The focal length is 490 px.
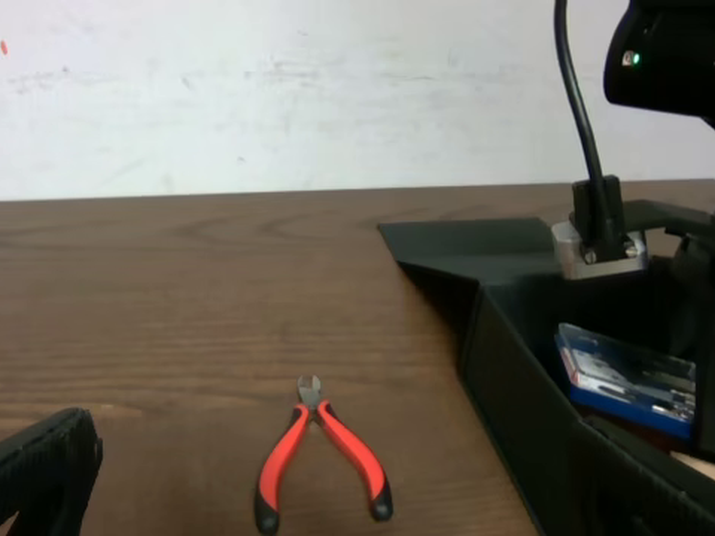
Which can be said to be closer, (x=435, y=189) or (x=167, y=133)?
(x=167, y=133)

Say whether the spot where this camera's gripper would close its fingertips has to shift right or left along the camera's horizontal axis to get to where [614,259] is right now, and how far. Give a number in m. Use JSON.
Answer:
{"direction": "right", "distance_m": 0.134}

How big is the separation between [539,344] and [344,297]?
16.3 centimetres

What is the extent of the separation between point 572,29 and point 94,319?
606 mm

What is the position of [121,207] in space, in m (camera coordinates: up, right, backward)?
(0.071, -0.277, -0.554)

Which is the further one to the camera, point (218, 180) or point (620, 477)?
point (218, 180)

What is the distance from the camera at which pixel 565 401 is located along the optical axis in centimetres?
23.9

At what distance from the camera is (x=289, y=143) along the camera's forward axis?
587 mm

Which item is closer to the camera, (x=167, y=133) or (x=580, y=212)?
(x=580, y=212)

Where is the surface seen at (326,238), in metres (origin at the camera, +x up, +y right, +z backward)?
(0.031, -0.033, -0.520)

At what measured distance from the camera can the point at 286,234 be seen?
1.709ft

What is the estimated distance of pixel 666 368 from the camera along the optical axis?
0.970 ft

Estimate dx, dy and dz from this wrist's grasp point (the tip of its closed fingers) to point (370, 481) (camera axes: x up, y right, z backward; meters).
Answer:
(-0.084, 0.012, -0.171)

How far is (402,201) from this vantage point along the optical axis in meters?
0.612

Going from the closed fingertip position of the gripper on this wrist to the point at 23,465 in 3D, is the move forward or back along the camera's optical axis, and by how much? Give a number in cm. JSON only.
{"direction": "back", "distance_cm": 2.4}

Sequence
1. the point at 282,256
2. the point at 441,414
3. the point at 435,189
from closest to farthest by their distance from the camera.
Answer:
the point at 441,414
the point at 282,256
the point at 435,189

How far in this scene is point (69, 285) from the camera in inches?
16.43

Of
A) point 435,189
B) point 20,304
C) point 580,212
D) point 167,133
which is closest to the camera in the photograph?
point 580,212

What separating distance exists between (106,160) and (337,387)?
41.1 cm

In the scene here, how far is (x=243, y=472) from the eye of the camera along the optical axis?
0.897ft

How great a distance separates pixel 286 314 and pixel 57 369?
172 millimetres

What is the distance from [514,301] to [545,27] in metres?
0.403

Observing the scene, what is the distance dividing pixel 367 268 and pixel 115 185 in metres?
0.332

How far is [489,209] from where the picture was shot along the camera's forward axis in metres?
0.608

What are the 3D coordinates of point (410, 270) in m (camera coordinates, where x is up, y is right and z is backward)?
(-0.002, 0.051, -0.474)

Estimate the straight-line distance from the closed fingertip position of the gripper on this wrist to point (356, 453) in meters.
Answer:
0.199

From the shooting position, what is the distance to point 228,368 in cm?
34.4
